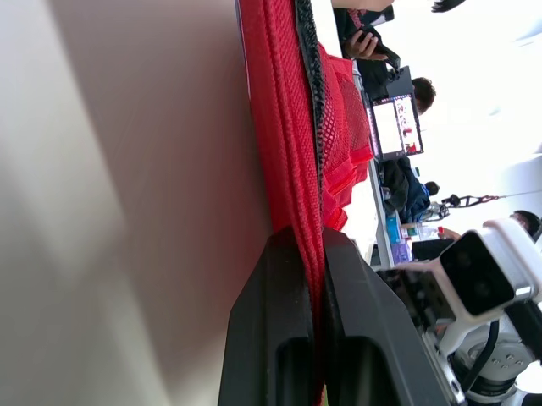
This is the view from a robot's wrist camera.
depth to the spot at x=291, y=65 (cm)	7.1
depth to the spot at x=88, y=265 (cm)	8.2
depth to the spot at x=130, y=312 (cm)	9.0
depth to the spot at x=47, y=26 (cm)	8.3
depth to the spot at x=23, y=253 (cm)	6.9
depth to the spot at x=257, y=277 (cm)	6.7
